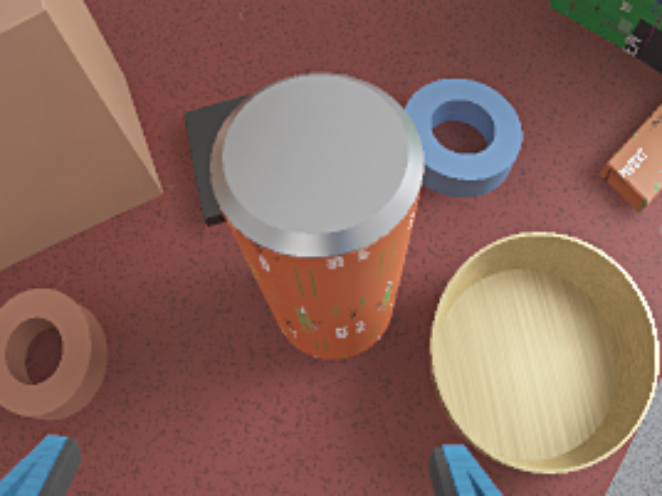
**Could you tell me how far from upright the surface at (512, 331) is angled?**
90 deg

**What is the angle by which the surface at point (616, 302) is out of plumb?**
10 deg

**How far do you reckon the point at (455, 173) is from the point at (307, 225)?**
6 inches

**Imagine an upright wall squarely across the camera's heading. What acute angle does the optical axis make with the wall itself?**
22 deg

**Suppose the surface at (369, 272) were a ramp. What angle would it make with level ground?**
90 deg

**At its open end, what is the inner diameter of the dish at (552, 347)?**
4 inches

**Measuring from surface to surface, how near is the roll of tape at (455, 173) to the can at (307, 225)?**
2 inches

